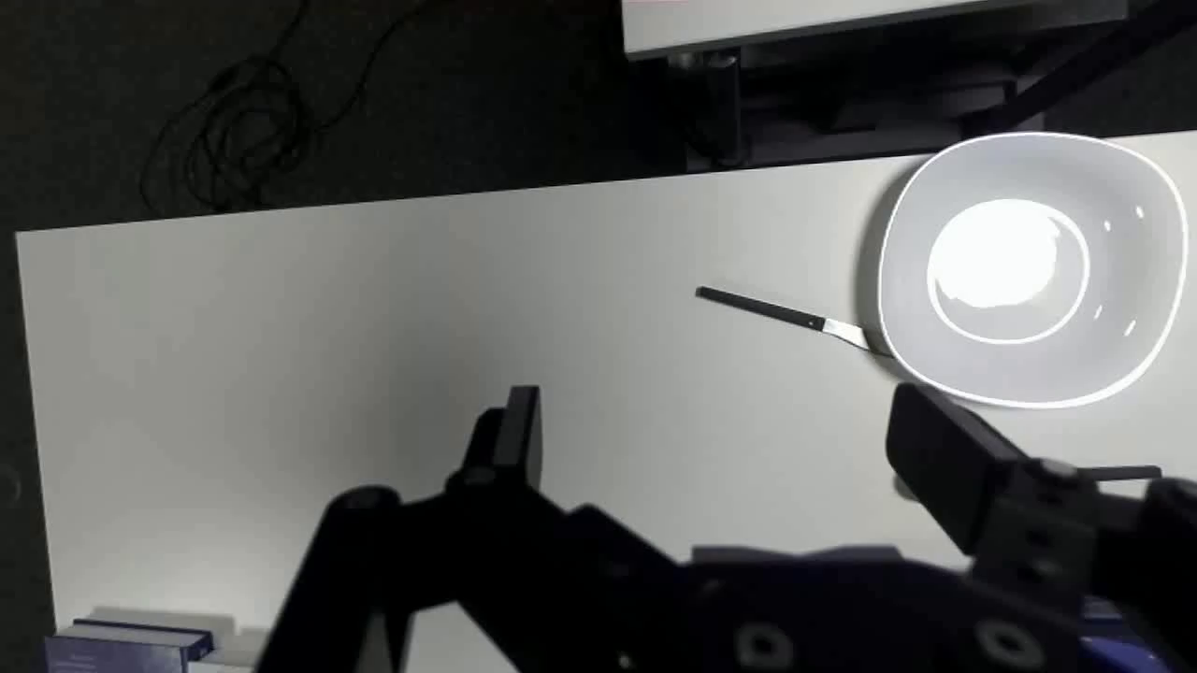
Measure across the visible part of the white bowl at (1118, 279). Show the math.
Actual size ≈ 21.8 cm
Edges: (1032, 133), (1032, 408)
Apparent size = 408 - 133 = 275 px
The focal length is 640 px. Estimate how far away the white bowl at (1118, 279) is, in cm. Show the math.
Depth = focal length * actual size / apparent size = 640 * 21.8 / 275 = 50.7 cm
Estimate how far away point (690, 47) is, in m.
0.575
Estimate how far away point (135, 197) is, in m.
1.615
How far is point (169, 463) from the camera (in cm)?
75.9
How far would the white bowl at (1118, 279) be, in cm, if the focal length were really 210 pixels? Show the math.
Depth = focal length * actual size / apparent size = 210 * 21.8 / 275 = 16.6 cm
